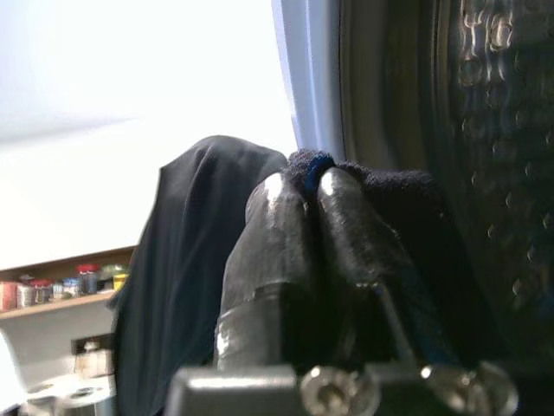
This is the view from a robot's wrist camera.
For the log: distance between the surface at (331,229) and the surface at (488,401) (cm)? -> approx. 3.7 cm
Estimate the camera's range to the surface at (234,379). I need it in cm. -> approx. 5.9 cm
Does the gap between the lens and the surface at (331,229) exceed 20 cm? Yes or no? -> no
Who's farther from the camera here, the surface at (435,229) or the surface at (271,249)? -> the surface at (435,229)
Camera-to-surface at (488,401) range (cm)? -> approx. 5.4 cm
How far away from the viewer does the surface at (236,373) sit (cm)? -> approx. 6.1 cm
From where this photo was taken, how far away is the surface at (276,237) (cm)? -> approx. 6.5 cm
